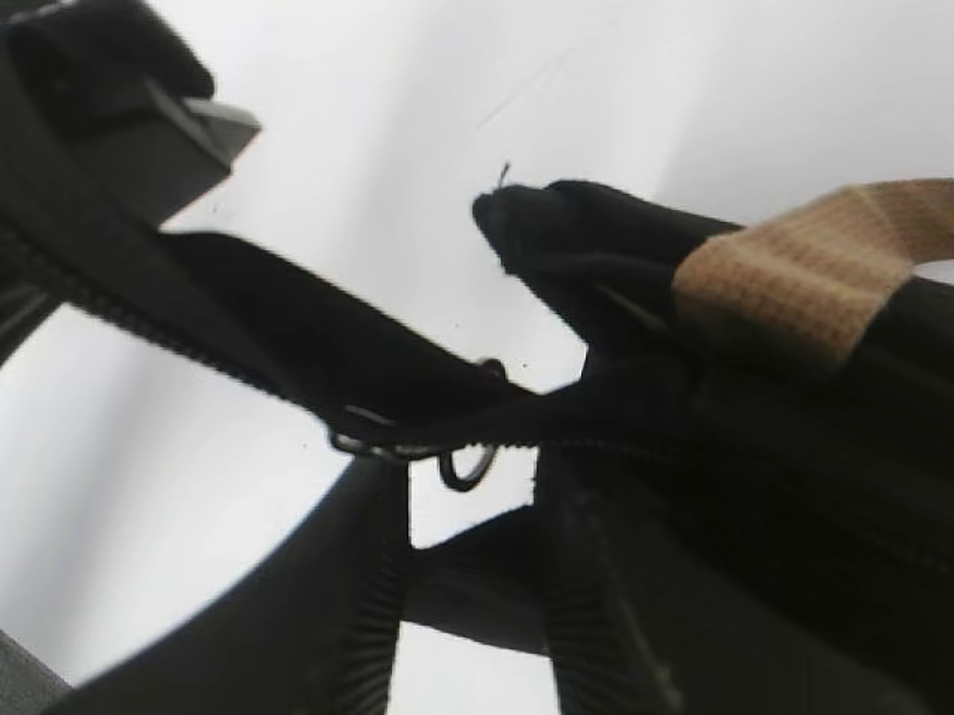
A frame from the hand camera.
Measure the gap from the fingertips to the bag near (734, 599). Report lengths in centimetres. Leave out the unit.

5.5

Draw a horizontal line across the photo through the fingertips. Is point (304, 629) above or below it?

below

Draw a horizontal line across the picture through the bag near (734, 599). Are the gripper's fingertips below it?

no

